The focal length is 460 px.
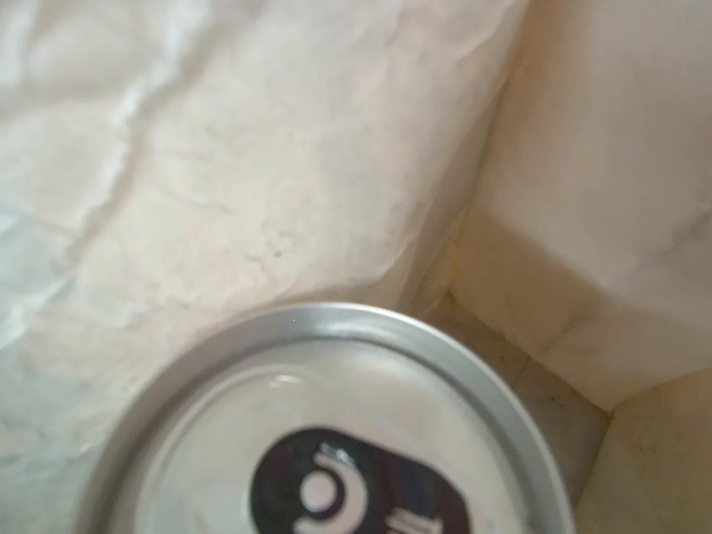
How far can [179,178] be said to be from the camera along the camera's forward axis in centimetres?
6.4

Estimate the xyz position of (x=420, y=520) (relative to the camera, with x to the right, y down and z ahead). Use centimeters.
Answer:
(1.0, 3.8, 7.2)

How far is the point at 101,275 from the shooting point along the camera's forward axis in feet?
0.210

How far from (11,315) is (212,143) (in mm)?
35

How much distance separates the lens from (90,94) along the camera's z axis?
53mm

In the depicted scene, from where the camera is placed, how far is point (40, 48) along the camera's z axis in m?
0.049

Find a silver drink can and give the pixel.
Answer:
(319, 509)

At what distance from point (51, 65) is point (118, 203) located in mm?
17

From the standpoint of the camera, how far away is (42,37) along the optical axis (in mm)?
49

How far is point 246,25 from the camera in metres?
0.059

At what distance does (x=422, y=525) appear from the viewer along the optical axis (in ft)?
0.236

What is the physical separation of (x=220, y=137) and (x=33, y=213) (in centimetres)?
2.5

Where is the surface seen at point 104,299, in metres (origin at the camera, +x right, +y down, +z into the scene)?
(-0.037, 0.005, 0.066)

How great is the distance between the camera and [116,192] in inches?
2.33
